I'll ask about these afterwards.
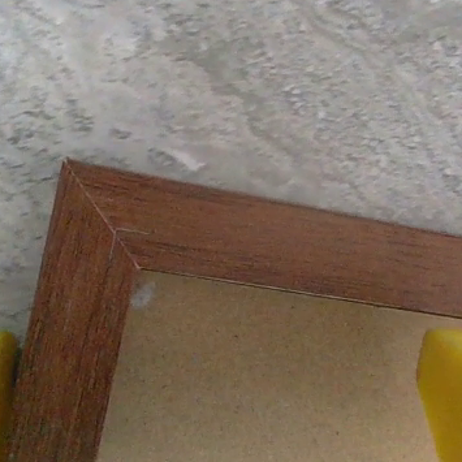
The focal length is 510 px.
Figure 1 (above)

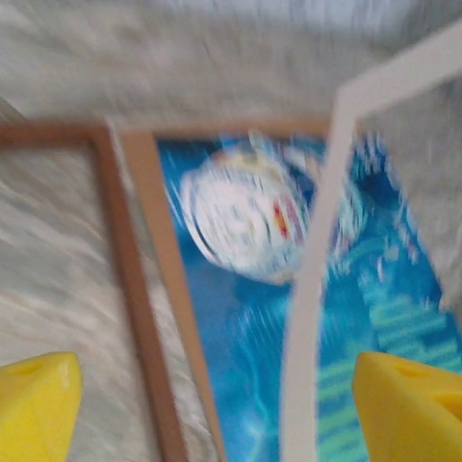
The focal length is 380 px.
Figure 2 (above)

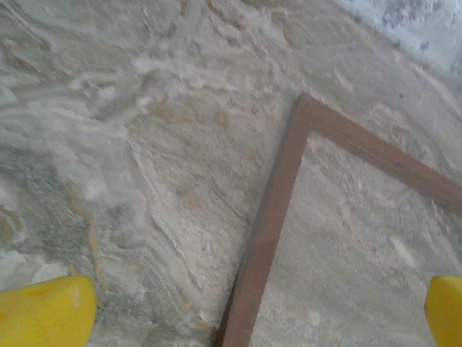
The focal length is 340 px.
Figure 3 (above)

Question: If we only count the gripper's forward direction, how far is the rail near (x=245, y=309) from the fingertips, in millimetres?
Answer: 95 mm

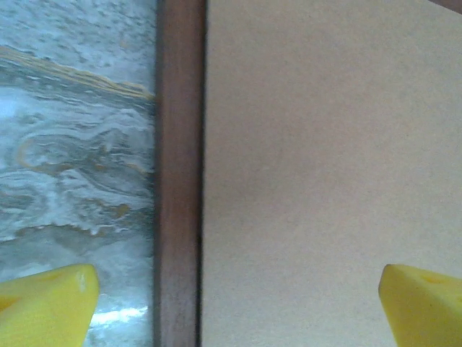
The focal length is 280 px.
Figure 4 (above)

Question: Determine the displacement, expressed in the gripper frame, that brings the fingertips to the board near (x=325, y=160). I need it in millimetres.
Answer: 42 mm to the right / 18 mm up / 59 mm forward

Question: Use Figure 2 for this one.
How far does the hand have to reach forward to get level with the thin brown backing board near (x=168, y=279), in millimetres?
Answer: 189 mm

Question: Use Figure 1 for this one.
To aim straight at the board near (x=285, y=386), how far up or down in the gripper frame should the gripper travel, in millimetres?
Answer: 11 mm down

